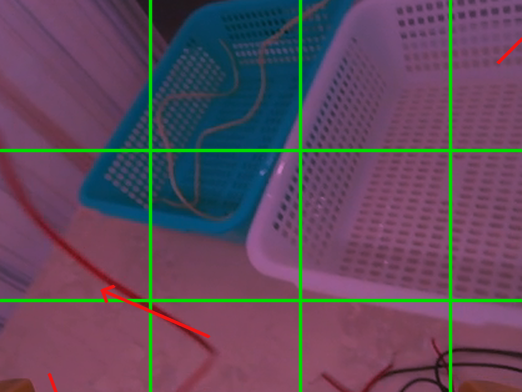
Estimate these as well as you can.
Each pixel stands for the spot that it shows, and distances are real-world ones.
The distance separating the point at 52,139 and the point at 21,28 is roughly 7 inches.
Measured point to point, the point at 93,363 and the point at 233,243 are 9 inches apart.
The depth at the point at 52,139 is 31 inches.
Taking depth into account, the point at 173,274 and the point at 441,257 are 12 inches apart.
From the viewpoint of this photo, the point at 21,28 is 29 inches away.
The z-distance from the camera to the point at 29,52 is 29 inches.
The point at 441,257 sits 18 inches from the camera.
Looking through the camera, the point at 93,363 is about 23 inches away.
